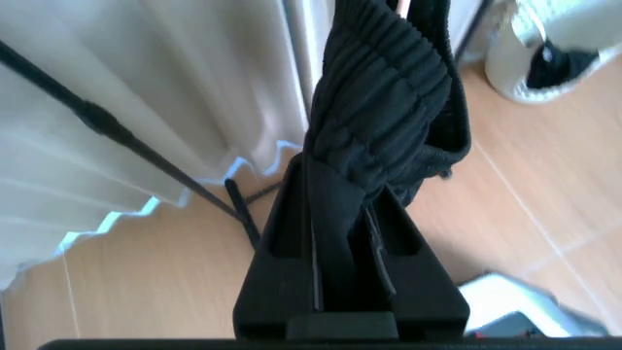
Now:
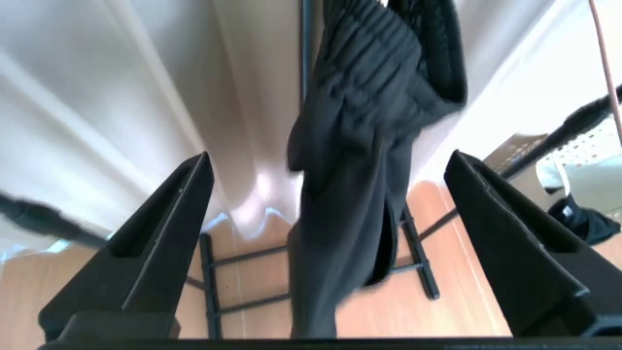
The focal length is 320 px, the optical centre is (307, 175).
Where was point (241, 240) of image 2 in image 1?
[262, 175]
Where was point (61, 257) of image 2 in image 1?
[111, 233]
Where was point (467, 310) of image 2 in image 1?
[480, 180]
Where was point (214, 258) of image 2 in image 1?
[243, 198]
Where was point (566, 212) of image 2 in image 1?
[547, 57]
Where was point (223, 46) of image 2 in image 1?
out of view
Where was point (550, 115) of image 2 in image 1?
out of view
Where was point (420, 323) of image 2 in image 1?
[440, 201]
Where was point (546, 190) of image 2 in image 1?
[525, 44]
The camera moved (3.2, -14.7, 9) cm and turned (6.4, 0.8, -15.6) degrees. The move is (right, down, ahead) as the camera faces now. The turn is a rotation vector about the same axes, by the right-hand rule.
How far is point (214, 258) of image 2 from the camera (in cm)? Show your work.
Same point in image 1: (243, 198)
Lens distortion: small
Without the rotation = (243, 198) rotated by (-6.4, -0.8, 15.6) degrees = (229, 215)
Shift in y = 215 - 258 = -43 px
Pixels from centre = 215 - 175 = 40 px
Depth = (focal length × move down - pixels from centre × move ahead) / shift = (320 × (-14.7) - 40 × 9) / (-43) = (-4704 - 360) / (-43) = -5064 / (-43) = 117.8 cm
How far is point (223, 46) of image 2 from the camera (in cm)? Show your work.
Same point in image 1: out of view, so can't triangulate
Depth by eye ≈ 49.5 cm
